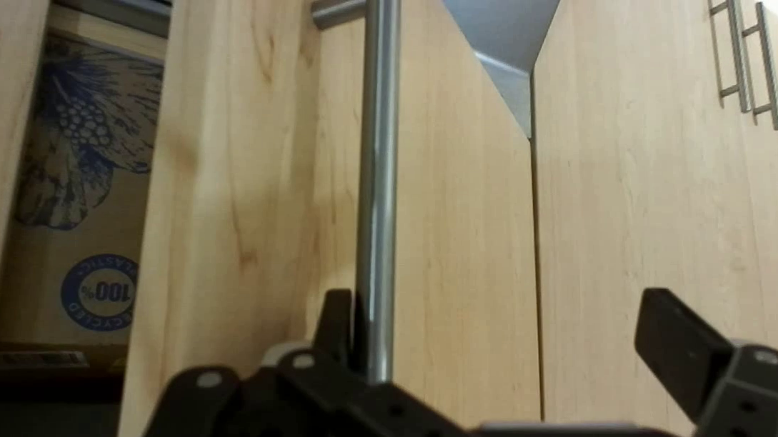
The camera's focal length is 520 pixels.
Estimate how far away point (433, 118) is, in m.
0.431
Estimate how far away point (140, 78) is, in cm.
33.7
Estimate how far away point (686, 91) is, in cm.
64.1
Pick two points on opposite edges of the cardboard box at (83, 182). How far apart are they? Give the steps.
Real size ≈ 20.4 cm
Opposite edges: (54, 369), (104, 47)
Size in the image = √((104 − 54)² + (369 − 47)²) = 326 px
